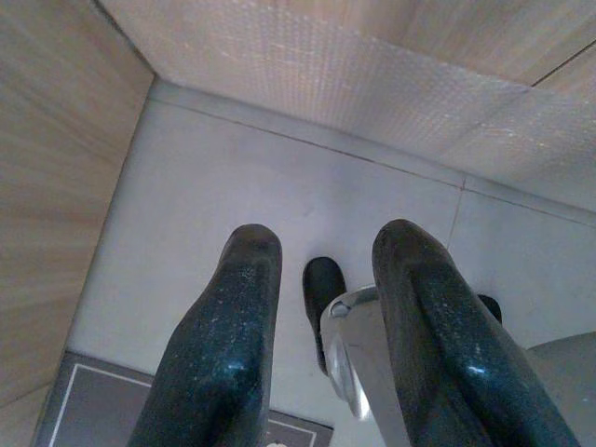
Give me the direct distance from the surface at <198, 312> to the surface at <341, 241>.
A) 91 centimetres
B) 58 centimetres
B
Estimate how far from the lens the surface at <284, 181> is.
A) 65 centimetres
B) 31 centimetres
A
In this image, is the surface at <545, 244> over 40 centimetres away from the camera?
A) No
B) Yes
B
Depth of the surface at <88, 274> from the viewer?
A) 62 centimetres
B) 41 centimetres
A
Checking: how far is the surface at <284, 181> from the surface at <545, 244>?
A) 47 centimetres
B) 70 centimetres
A
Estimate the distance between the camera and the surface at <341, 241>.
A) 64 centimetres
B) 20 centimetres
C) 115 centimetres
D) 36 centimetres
A
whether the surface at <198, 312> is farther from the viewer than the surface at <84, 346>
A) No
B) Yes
A
